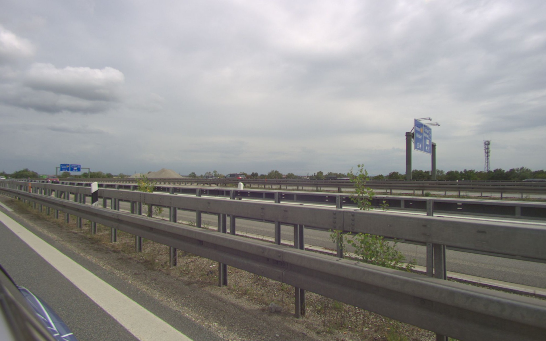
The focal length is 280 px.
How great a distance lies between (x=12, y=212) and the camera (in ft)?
35.8

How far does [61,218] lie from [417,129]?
4079cm

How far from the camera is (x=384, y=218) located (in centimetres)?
908

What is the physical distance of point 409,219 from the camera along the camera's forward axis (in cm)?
909

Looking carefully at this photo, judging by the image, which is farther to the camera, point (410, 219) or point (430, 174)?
point (430, 174)

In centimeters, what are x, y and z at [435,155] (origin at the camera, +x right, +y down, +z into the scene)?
(2821, -231, 4804)

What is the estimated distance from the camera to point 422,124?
41.2 m

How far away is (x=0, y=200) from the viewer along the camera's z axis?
1508 cm

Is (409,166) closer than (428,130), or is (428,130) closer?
(409,166)

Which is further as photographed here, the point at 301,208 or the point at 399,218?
the point at 301,208

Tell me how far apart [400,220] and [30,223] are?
1098 centimetres

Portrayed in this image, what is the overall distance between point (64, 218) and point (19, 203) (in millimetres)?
6557

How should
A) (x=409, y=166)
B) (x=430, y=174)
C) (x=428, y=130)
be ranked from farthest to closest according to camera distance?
(x=430, y=174), (x=428, y=130), (x=409, y=166)

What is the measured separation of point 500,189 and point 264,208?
13.5 m

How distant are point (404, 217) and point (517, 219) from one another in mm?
7942

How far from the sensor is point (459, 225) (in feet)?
25.6

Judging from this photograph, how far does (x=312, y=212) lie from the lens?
423 inches

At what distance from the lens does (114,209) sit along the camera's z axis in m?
11.0

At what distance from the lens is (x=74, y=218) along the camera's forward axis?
986 cm

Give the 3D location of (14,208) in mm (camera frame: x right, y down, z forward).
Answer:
(-10715, 1607, 11932)

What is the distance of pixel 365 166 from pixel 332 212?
6.74m

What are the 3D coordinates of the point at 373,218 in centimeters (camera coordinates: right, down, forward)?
(340, 154, 925)

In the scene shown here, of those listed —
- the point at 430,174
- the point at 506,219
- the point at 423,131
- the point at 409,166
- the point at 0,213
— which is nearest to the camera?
the point at 506,219
